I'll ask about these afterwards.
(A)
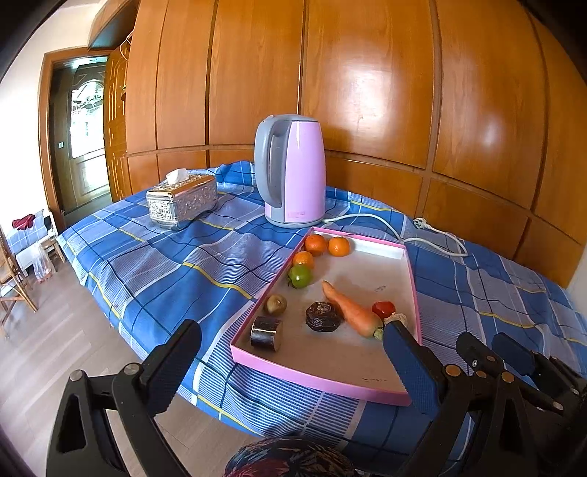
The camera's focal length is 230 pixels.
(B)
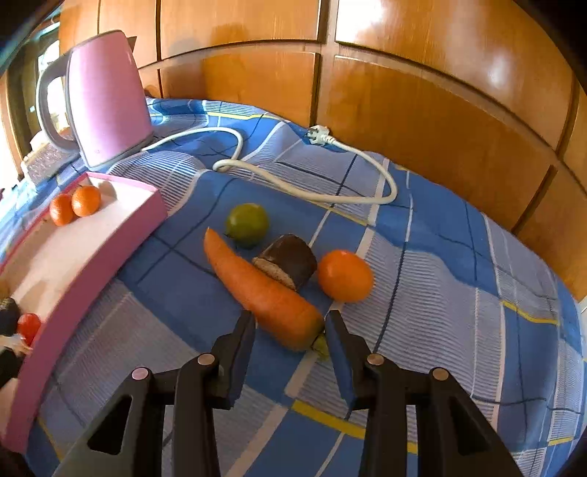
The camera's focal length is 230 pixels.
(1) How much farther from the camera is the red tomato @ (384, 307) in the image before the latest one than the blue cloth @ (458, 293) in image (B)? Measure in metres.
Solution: 0.102 meters
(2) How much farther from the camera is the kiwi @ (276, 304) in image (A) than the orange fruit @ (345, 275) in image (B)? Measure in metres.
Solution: 0.119 meters
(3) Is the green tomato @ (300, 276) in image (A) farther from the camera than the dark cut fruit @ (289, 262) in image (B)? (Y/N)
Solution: Y
